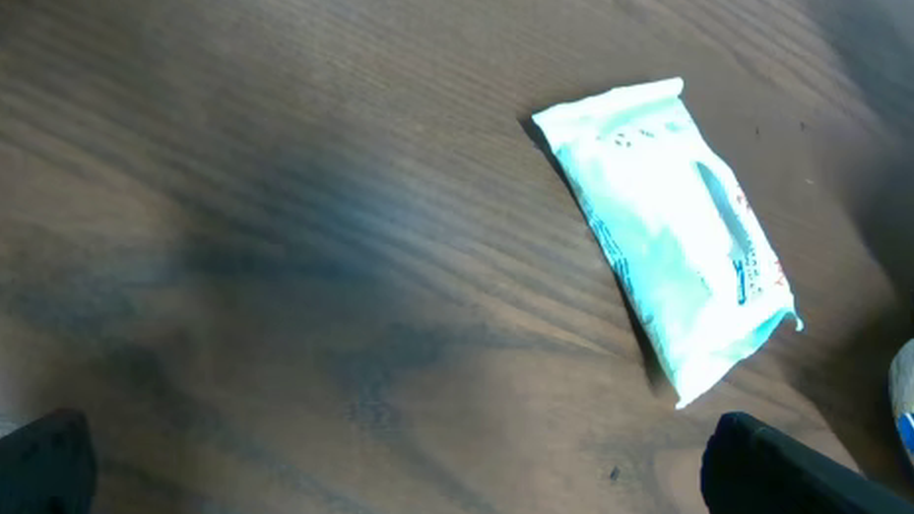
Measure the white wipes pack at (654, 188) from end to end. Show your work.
True size ≈ 11.9 cm
Edge pixels: (607, 94), (741, 359)
Apparent size = √((741 - 607)² + (359 - 94)²) = 297 px
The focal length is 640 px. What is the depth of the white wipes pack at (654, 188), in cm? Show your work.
Distance from the camera = focal length × true size / apparent size = 640 × 11.9 / 297 = 25.6 cm
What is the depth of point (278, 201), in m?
0.212
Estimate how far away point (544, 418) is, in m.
0.224
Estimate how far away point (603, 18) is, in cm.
30.9
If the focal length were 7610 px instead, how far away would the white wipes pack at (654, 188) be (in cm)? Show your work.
Distance from the camera = focal length × true size / apparent size = 7610 × 11.9 / 297 = 304.9 cm
